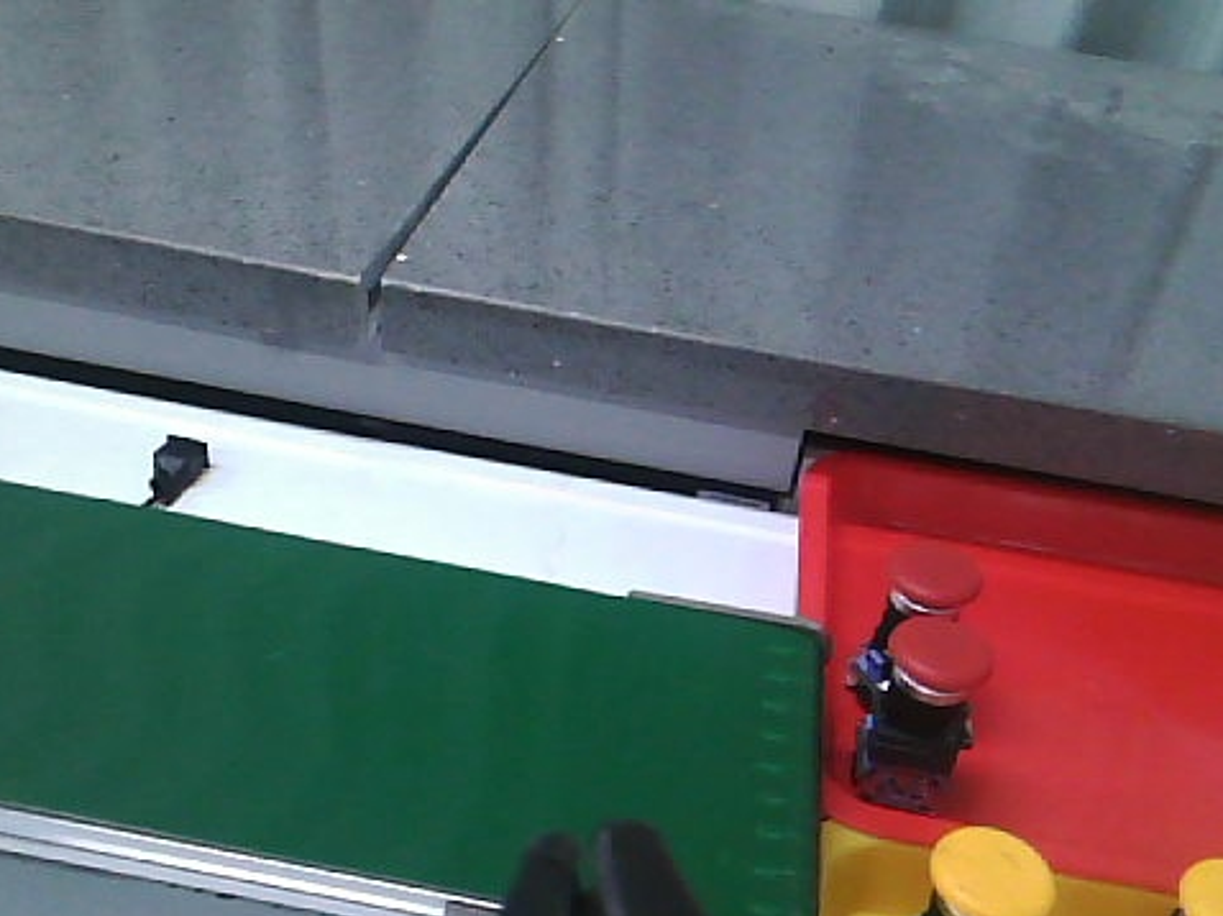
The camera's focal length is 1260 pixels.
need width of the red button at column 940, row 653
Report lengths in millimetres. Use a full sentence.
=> The physical width of the red button at column 940, row 653 comes out to 36 mm.
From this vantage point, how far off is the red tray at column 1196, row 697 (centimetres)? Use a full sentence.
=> The camera is separated from the red tray at column 1196, row 697 by 57.1 cm.
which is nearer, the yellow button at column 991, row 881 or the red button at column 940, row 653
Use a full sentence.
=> Of the yellow button at column 991, row 881 and the red button at column 940, row 653, nearest the camera position is the yellow button.
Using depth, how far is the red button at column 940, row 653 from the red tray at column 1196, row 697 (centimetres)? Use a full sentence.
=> From the red button at column 940, row 653 to the red tray at column 1196, row 697 it is 18.2 cm.
